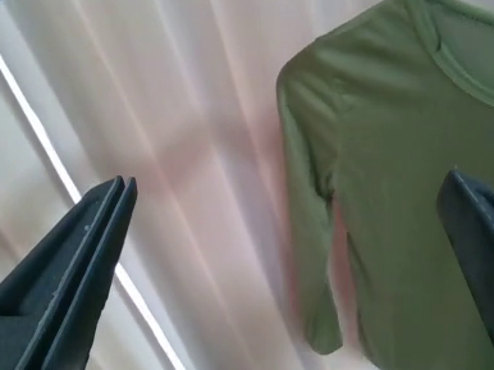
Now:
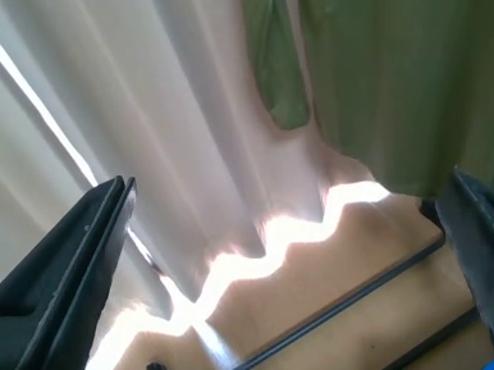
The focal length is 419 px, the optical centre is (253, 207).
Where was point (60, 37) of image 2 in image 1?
[176, 272]
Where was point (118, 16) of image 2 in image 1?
[221, 253]
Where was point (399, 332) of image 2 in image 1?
out of view
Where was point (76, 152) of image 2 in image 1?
[172, 354]
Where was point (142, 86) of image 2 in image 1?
[231, 298]
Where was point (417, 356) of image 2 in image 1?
out of view
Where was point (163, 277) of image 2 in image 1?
out of view
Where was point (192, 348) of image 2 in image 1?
out of view
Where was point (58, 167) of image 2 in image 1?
[156, 366]
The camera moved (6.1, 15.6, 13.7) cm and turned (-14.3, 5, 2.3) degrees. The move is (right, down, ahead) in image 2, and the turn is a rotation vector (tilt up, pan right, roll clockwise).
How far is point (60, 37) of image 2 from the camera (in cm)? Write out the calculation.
Match in image 1: (176, 272)
Lens distortion: small
With the camera's turn undone = (176, 272) rotated by (14.3, -5, -2.3) degrees = (139, 171)
Shift in y = 171 - 37 = 134 px
Pixels from centre = 171 - 207 = -36 px
Depth = (focal length * move down - pixels from centre * move ahead) / shift = (419 * 15.6 - (-36) * 13.7) / 134 = (6536.4 - (-493.2)) / 134 = 7029.6 / 134 = 52.5 cm
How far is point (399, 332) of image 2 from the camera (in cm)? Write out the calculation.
Match in image 1: out of view, so can't triangulate
Estimated depth: about 84.4 cm
